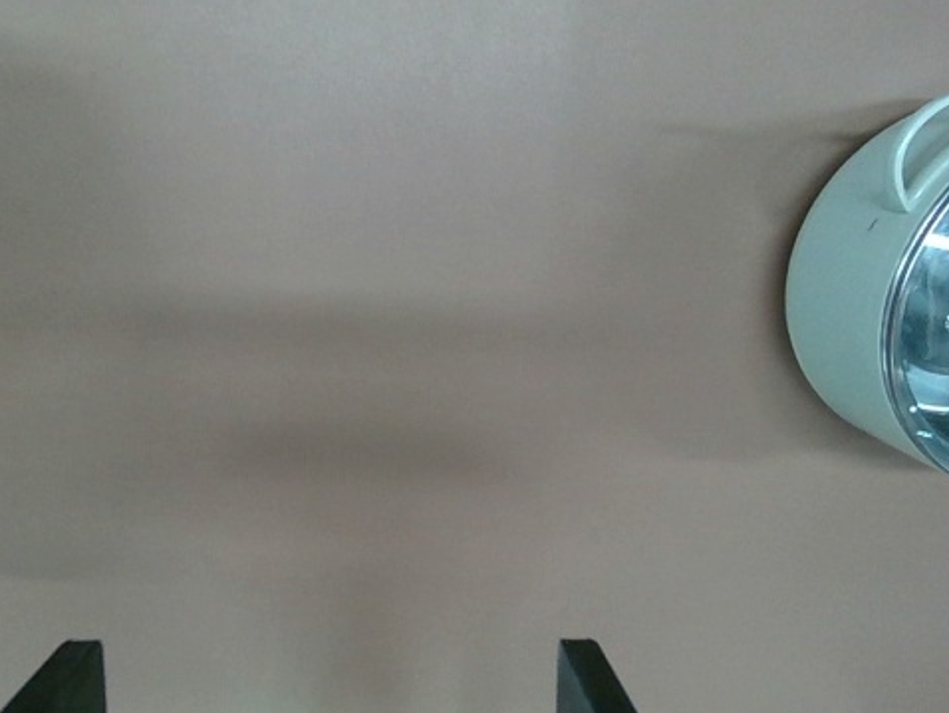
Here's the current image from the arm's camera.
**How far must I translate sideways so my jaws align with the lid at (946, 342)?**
Something like 0.340 m right.

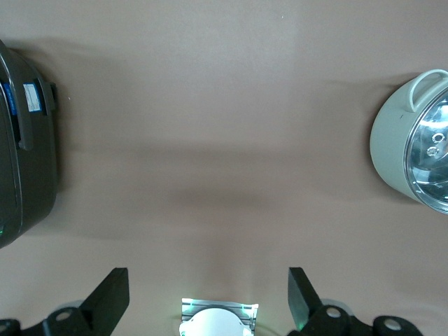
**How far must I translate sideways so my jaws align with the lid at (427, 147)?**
Something like 0.336 m right.

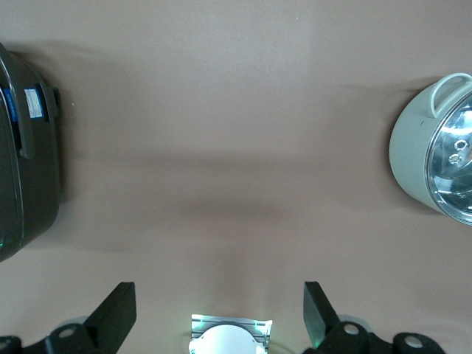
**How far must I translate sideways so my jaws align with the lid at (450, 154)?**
Something like 0.336 m right.

